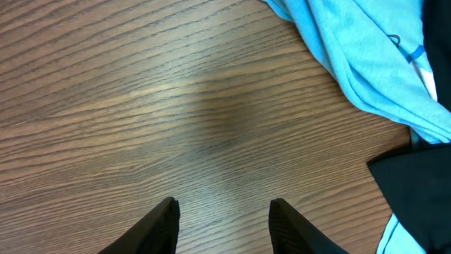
Q1. how far is the black garment at 439,25 off the gripper centerline, left or right? Roughly is fine.
A1. right by 19 cm

Q2. Quick one: in the hand's frame, is the black garment at 439,25 up or down from the tool line, and how far? Roughly is fine.
A2. up by 7 cm

Q3. Along the approach vector, what's the offset from the TCP to the black garment at 439,25? Roughly is fine.
A3. 15 cm

